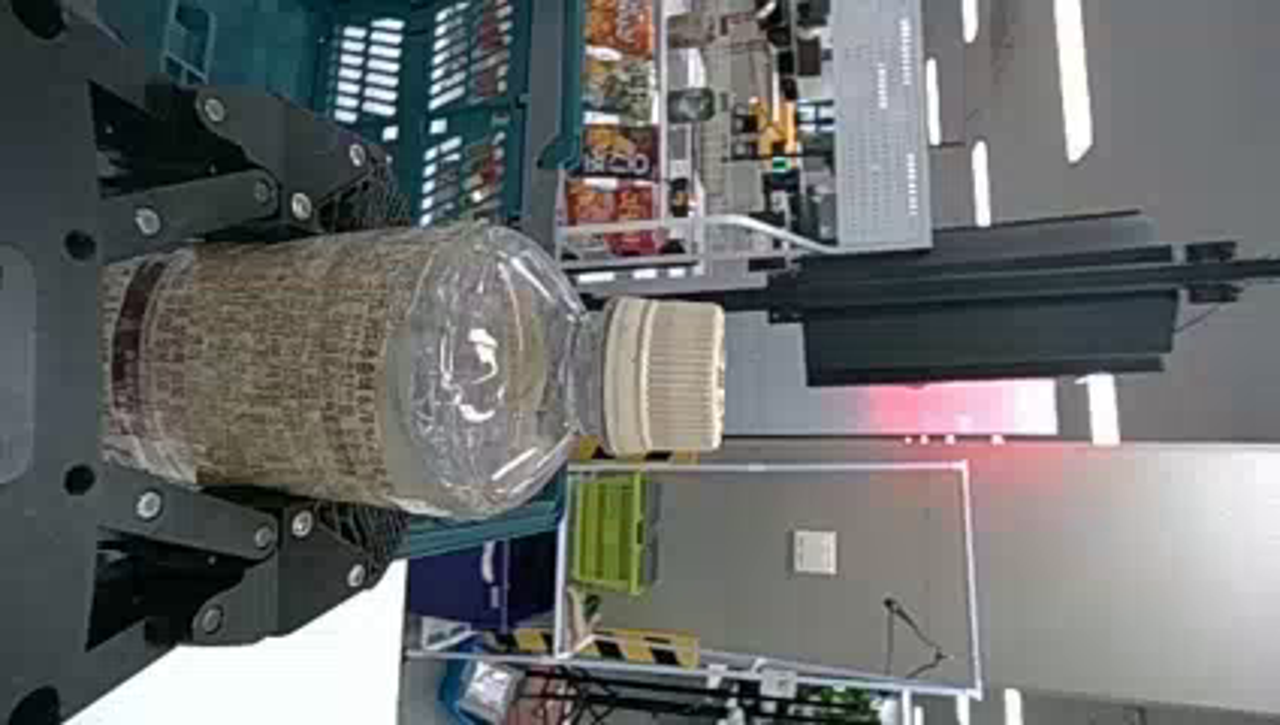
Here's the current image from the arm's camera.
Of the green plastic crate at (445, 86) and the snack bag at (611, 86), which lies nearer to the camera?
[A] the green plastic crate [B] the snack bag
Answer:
[A]
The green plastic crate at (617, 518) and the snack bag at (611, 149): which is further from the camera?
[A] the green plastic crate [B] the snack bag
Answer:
[A]
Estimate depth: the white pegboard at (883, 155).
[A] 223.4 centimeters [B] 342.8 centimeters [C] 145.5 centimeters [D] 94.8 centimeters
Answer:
[C]
